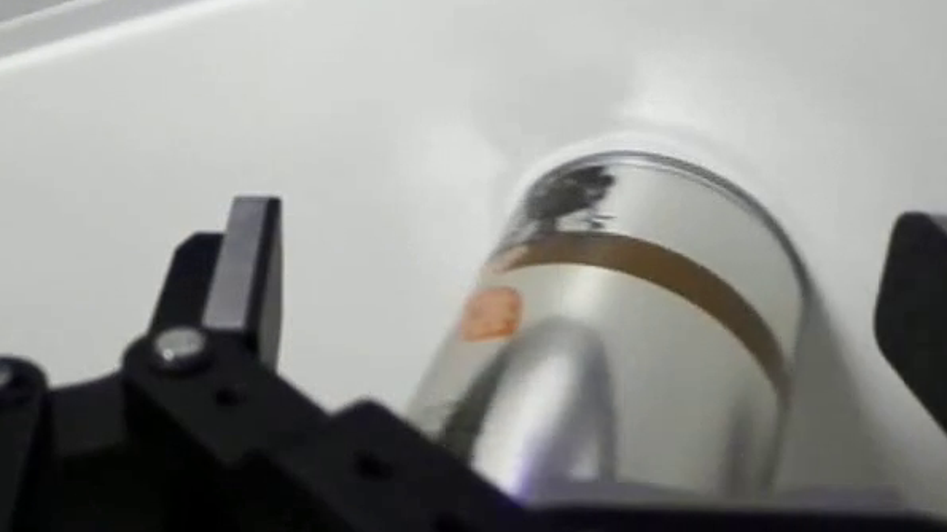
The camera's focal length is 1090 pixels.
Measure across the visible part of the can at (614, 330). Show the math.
Real span ≈ 7.1 cm
Edge pixels: (465, 303), (795, 363)
Apparent span = √((795 − 465)² + (363 − 303)²) = 335 px
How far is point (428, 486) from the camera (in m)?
0.091
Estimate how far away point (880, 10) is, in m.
0.212
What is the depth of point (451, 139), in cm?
27.9
